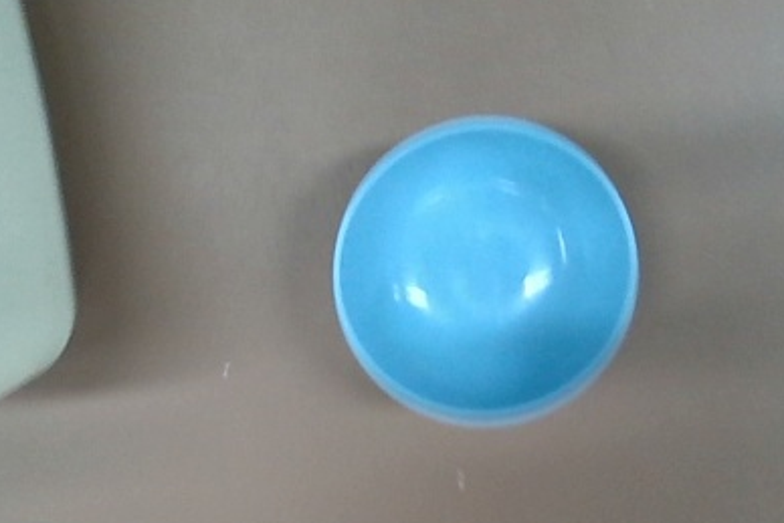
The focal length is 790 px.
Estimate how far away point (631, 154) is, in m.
0.39
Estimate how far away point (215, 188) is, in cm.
38.7
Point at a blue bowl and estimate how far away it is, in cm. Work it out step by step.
Position in the image: (485, 247)
Endpoints: (485, 118), (485, 425)
Size in the image = 425 - 118 = 307 px
Physical size: about 13.7 cm
Depth = focal length * physical size / size in the image = 790 * 13.7 / 307 = 35.3 cm
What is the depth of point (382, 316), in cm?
37.1
